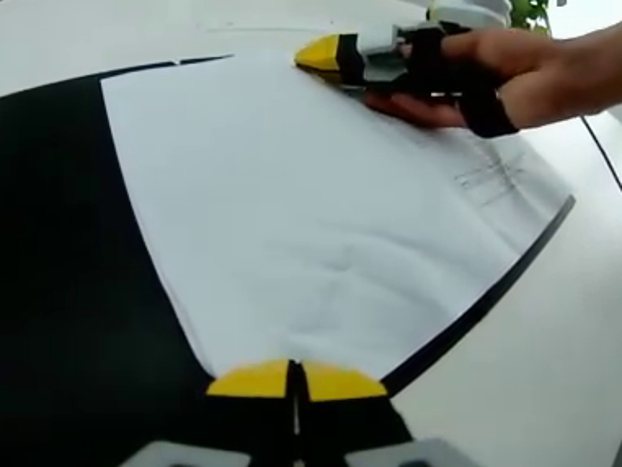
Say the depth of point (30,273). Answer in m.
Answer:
0.118 m
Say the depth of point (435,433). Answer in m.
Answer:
0.121 m
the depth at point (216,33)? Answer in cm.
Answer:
36.4 cm
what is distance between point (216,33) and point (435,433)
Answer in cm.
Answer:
44.5 cm
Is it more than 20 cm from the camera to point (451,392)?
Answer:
no
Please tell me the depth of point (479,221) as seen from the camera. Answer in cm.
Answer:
20.6 cm
